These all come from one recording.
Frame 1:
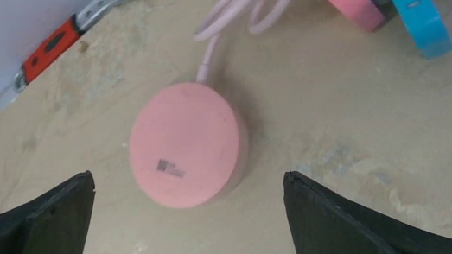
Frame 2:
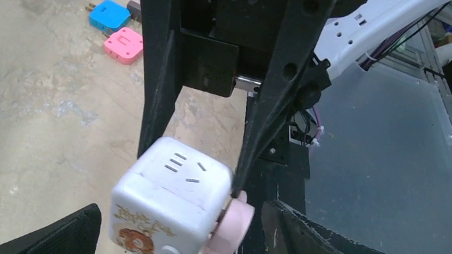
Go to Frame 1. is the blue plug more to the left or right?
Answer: right
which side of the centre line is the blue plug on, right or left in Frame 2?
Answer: left
